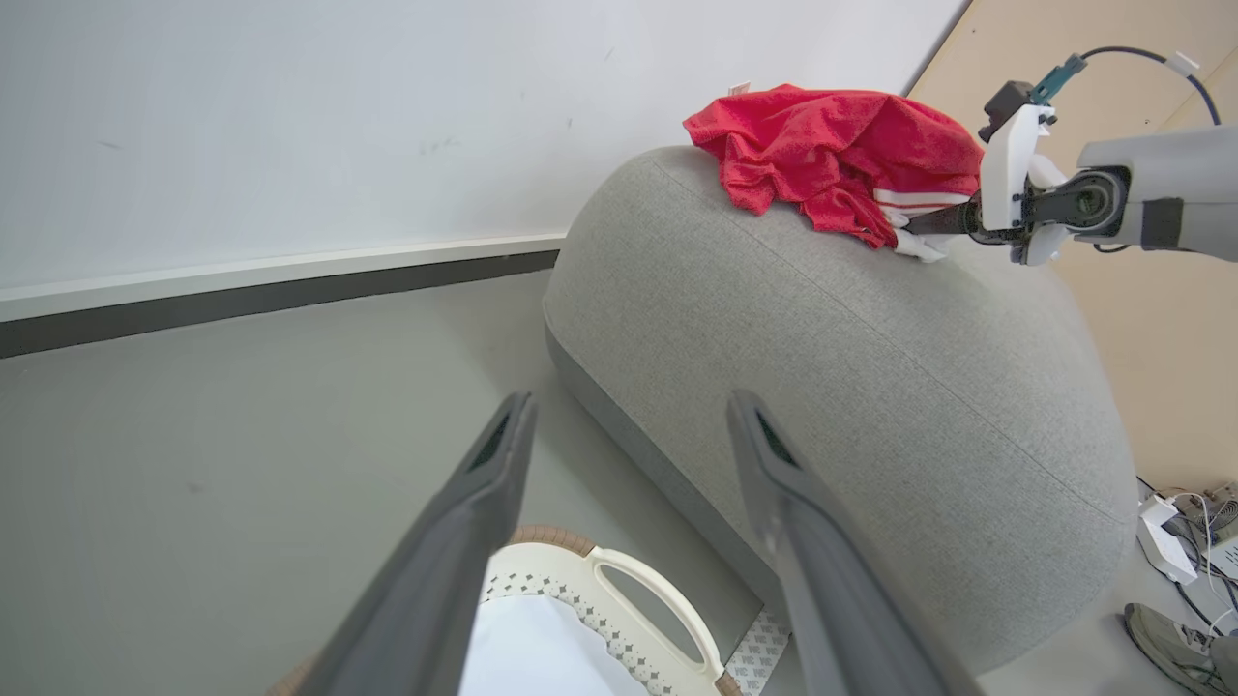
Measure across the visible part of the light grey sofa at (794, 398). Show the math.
True size: about 53.9 cm
Edges: (543, 316), (1132, 509)
Size in the image = sqrt((1132 - 543)^2 + (509 - 316)^2) = 620 px
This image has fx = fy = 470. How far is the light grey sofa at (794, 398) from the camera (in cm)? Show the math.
Distance = focal length * true size / size in the image = 470 * 53.9 / 620 = 40.9 cm
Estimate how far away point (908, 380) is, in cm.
35.2
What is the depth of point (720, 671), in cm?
29.9
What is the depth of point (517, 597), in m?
0.350
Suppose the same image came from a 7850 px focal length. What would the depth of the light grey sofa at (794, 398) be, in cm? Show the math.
Distance = focal length * true size / size in the image = 7850 * 53.9 / 620 = 682.4 cm
